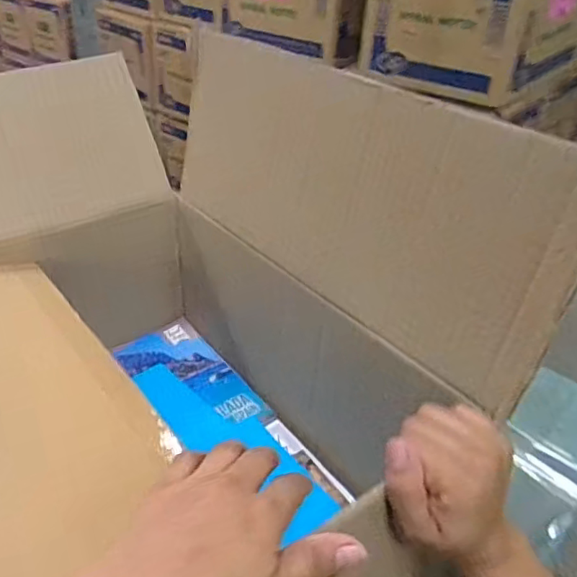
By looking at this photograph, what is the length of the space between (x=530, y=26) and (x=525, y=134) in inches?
38.77

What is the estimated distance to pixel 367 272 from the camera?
17.58 inches

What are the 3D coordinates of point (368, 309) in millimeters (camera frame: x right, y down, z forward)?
(60, 16, 448)

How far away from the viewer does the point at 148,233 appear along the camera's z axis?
646 mm

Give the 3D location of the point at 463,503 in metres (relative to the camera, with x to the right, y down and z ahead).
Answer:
(0.093, 0.116, 0.317)

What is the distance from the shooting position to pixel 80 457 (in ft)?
1.13

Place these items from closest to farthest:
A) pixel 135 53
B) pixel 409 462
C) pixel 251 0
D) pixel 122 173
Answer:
pixel 409 462 → pixel 122 173 → pixel 251 0 → pixel 135 53

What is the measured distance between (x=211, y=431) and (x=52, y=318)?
0.19m

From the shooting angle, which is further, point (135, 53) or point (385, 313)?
point (135, 53)

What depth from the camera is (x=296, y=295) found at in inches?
19.87

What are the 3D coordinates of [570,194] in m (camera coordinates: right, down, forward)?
(0.146, -0.049, 0.317)

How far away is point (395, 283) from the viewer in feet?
1.40

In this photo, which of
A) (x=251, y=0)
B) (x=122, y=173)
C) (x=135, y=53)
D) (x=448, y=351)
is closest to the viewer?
(x=448, y=351)

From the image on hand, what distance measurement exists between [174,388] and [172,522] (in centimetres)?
36.6

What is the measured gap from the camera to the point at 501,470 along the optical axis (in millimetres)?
335

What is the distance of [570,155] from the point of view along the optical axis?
1.036 ft

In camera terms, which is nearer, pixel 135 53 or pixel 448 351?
pixel 448 351

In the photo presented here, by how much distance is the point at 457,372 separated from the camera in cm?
39.6

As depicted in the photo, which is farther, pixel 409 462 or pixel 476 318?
pixel 476 318

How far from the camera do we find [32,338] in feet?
1.44

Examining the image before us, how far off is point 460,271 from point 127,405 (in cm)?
24.1

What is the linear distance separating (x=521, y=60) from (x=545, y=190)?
104.5 cm

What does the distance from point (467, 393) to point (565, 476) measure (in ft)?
1.37
